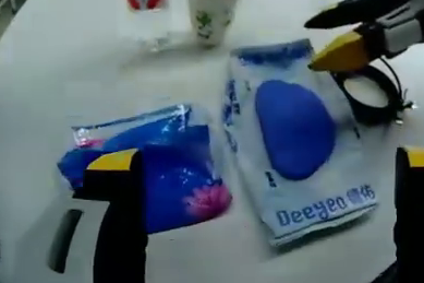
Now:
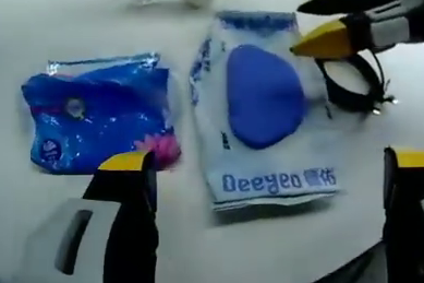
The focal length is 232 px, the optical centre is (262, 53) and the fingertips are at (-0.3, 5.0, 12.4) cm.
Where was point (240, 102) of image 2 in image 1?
[276, 139]
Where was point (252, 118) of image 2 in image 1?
[290, 152]
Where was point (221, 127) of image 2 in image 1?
[264, 166]
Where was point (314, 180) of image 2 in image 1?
[356, 198]
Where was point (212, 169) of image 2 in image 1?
[264, 208]
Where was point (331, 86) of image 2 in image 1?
[355, 105]
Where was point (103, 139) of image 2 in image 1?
[152, 201]
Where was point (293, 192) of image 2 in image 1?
[340, 213]
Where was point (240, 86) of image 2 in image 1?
[273, 123]
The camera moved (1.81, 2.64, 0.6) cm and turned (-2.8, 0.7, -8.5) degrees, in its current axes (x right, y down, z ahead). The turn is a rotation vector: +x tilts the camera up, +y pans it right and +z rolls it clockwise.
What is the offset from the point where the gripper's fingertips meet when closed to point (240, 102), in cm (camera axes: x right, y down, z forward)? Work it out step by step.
In image 1: (276, 139)
Lens distortion: too large to triangulate
Depth ≈ 19.7 cm
Right of the camera = (x − centre x) × depth ÷ focal length = (240 − 262) × 19.7 ÷ 232 = -1.9 cm
Down from the camera = (y − centre y) × depth ÷ focal length = (102 − 53) × 19.7 ÷ 232 = 4.2 cm
From the fingertips = (right, down, depth) − fingertips = (-1.9, 4.2, 19.7) − (-0.3, 5.0, 12.4) = (-1.6, -0.8, 7.3) cm
Between the fingers? no
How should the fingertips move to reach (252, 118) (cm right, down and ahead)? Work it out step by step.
In image 1: (290, 152)
Lens distortion: too large to triangulate
Depth ≈ 18.8 cm
Right of the camera ≈ -0.9 cm
Down from the camera ≈ 5.4 cm
From the fingertips = (right, down, depth) − fingertips = (-0.9, 5.4, 18.8) − (-0.3, 5.0, 12.4) = (-0.6, 0.4, 6.4) cm
Between the fingers? no
